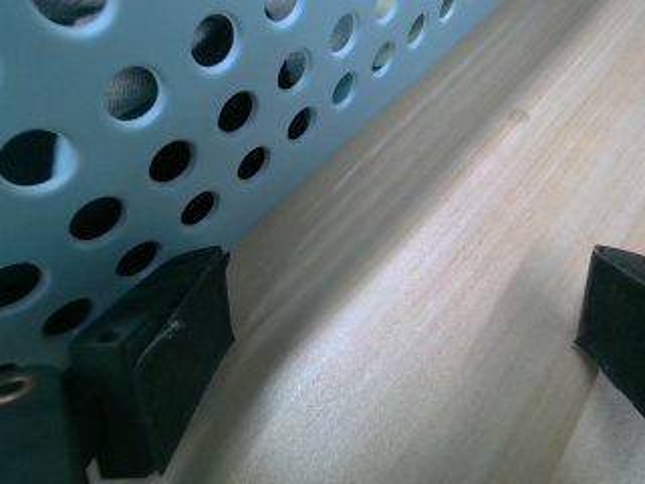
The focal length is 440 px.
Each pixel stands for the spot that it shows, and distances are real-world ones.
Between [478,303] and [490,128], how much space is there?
0.057 meters

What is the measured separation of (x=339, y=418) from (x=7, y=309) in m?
0.062

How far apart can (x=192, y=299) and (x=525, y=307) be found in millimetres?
75

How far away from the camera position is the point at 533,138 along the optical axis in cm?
12.6

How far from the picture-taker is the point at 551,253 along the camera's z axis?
0.352 ft

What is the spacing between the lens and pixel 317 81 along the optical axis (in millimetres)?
92

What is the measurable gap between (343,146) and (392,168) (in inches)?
0.62

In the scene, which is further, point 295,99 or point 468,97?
point 468,97

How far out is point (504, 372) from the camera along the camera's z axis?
0.095 m

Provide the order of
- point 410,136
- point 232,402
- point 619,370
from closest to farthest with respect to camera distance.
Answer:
point 619,370
point 232,402
point 410,136

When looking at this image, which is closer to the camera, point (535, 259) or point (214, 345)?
point (214, 345)

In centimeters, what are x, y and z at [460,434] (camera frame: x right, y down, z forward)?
(2.9, 4.1, 9.0)

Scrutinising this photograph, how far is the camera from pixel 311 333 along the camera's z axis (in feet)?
0.337

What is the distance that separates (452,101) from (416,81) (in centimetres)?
1.4

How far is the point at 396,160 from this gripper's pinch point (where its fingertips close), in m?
0.033

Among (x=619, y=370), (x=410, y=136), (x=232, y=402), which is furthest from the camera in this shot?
(x=410, y=136)

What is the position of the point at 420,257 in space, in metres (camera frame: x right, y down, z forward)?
(0.025, 0.004, 0.110)

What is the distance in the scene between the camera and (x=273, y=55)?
7.9cm

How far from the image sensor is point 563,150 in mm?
123

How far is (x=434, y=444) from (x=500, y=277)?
43 millimetres

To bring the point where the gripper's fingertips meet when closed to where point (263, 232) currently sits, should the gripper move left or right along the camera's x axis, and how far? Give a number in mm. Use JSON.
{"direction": "left", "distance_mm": 35}

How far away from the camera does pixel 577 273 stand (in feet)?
0.342

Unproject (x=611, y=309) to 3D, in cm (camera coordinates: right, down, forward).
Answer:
(5.4, 1.3, 7.6)

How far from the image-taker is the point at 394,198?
118mm

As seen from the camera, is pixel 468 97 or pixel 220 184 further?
pixel 468 97

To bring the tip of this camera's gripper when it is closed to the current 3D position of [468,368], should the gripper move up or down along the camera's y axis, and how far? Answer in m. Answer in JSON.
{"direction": "down", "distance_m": 0.021}

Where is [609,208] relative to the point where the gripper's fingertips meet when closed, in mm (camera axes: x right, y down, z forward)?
(59, -17, 1)
